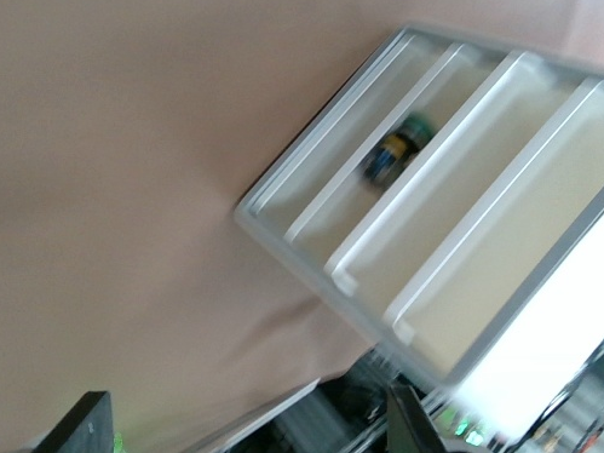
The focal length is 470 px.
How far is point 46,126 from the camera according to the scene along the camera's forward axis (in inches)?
13.91

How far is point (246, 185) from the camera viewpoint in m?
0.508

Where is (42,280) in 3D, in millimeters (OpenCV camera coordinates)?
(-238, 50, 419)

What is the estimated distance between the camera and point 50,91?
34.3 centimetres

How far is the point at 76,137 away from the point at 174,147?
0.088m

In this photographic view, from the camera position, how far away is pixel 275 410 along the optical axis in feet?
2.655

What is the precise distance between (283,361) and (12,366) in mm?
402

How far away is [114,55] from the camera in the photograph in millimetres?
357

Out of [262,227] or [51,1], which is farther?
[262,227]

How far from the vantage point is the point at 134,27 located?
0.355m

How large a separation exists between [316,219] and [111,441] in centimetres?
30.7

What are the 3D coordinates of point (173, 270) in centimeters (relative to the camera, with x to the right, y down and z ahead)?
(-14.1, 4.8, 50.8)

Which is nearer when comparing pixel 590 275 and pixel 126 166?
pixel 590 275

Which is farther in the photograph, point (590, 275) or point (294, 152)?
point (294, 152)

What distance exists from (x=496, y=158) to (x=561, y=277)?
108 millimetres

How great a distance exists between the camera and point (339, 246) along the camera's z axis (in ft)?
1.298

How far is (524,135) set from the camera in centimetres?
39.4

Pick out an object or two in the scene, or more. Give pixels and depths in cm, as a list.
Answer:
- cabinet [473, 230]: 36.5 cm
- green button [398, 150]: 44.3 cm
